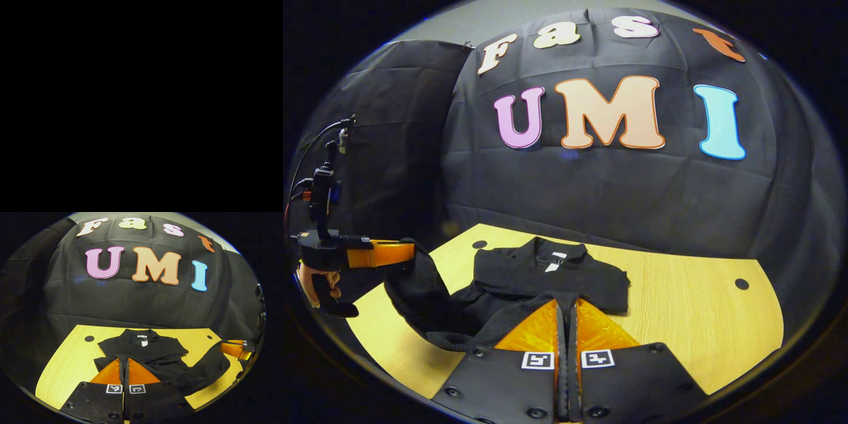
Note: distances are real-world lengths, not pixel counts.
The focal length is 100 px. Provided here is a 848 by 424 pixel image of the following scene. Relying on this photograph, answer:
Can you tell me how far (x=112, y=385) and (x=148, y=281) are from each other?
663mm

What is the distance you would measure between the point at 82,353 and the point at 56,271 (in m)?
0.813

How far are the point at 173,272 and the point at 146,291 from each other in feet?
0.881

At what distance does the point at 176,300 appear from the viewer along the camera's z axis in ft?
2.199

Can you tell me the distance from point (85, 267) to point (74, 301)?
13.02 inches

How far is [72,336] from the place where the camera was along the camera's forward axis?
371mm

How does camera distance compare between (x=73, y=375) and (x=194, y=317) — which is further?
(x=194, y=317)

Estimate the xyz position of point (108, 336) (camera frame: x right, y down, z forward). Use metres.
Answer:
(-0.169, 0.113, 0.452)

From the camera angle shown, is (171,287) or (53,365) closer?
(53,365)

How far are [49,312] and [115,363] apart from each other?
0.884 metres

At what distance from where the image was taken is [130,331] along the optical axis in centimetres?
52.4

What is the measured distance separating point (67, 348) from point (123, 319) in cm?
47.5

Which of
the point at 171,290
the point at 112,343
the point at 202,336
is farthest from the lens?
the point at 171,290

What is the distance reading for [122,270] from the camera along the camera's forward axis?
0.568m

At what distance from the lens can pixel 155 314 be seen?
2.336 feet

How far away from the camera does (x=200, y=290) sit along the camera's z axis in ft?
2.017

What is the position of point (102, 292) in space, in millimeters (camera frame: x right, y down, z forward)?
(-278, -217, 613)

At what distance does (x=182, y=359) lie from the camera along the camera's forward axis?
0.335 metres

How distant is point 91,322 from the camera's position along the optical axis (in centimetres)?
68.2

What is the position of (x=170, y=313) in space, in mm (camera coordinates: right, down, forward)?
(233, -40, 711)

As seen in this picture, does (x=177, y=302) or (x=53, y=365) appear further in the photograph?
(x=177, y=302)

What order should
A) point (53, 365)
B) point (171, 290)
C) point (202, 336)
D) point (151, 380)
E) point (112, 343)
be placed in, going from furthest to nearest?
point (171, 290) > point (202, 336) > point (112, 343) > point (53, 365) > point (151, 380)

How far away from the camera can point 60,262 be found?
43.3cm
